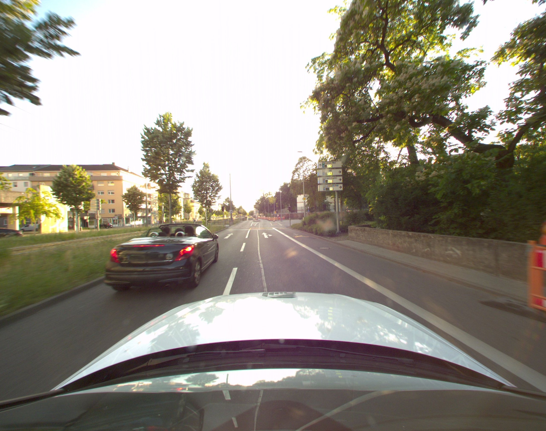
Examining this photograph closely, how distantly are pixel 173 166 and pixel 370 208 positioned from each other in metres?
11.8

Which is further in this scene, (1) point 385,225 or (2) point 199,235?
(1) point 385,225

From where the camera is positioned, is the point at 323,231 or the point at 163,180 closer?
the point at 163,180

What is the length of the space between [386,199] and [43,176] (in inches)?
3570

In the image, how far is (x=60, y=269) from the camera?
18.6ft

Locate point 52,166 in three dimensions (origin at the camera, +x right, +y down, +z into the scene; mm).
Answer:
(-68949, -15133, 65735)

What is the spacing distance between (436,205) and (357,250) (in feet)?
12.7

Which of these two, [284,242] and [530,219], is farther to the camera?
[284,242]

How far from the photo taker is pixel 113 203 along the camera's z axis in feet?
205

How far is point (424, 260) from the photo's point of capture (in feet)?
20.5

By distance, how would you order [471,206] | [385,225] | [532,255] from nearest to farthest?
[532,255]
[471,206]
[385,225]

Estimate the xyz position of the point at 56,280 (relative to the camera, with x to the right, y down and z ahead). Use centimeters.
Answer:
(-439, 130, 428)

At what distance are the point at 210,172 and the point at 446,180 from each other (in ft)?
64.1

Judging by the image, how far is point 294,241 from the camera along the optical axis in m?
12.4

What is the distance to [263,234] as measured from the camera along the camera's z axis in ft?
60.5

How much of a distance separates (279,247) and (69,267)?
24.1ft

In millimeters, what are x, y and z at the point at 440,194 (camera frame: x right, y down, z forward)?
(6471, -808, 7827)

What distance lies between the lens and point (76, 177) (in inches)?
813

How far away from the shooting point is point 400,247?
7.56m

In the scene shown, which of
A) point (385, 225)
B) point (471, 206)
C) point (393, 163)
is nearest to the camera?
point (471, 206)

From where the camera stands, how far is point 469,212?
7.48 meters

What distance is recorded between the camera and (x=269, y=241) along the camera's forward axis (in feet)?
42.1

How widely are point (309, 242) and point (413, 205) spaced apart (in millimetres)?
5493
